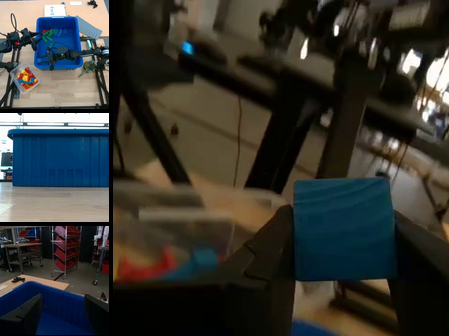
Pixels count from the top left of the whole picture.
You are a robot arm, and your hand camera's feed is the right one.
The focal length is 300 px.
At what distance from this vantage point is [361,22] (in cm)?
43.2

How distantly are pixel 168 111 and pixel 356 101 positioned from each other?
7.327 feet

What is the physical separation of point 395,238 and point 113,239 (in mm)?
475

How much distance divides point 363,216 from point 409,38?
0.324 meters

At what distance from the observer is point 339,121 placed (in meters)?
0.458

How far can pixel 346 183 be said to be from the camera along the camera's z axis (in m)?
0.092

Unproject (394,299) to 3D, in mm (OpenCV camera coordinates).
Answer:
(34, 39, 87)

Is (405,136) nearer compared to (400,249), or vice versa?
(400,249)

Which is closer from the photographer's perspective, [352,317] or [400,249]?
[400,249]

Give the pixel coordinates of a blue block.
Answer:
(343, 229)

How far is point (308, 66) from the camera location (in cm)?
81.9

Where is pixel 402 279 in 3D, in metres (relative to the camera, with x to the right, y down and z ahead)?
(0.033, 0.031, 0.080)

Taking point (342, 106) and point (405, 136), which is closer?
point (342, 106)

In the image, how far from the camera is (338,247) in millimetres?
87

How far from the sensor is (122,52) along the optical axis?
42.6 cm

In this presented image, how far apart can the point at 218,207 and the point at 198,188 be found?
0.042 metres

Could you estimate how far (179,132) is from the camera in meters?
2.203

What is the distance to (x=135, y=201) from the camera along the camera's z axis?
370 mm
